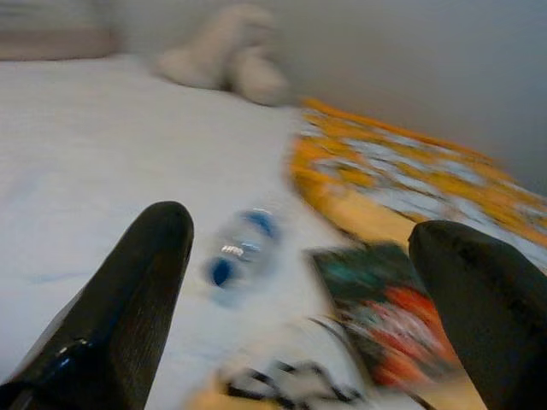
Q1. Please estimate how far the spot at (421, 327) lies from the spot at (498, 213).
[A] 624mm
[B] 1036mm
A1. A

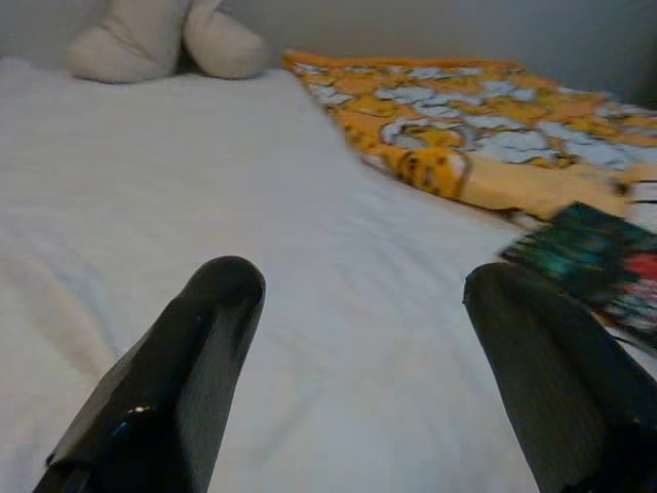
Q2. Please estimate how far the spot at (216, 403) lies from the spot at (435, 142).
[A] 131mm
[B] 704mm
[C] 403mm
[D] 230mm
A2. B

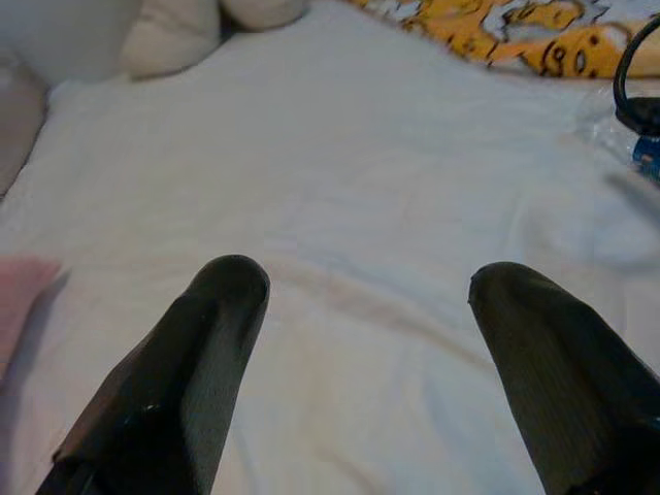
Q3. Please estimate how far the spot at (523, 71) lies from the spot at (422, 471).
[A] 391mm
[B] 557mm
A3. B

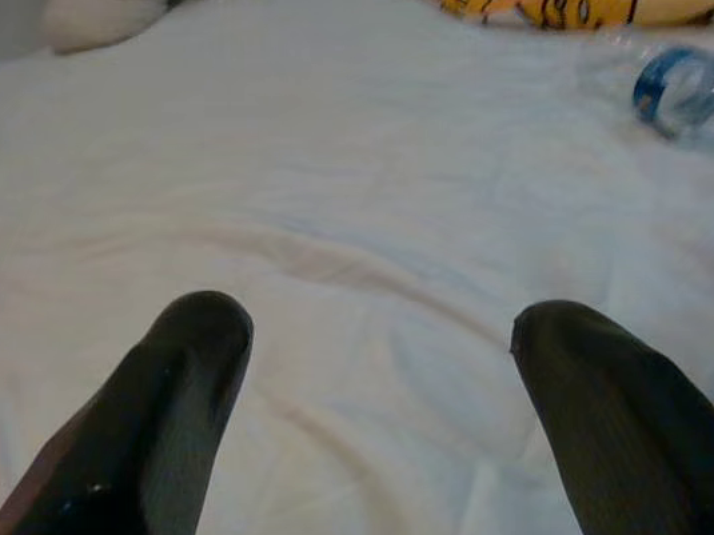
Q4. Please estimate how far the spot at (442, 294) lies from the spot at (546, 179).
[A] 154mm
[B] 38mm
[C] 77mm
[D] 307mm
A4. A

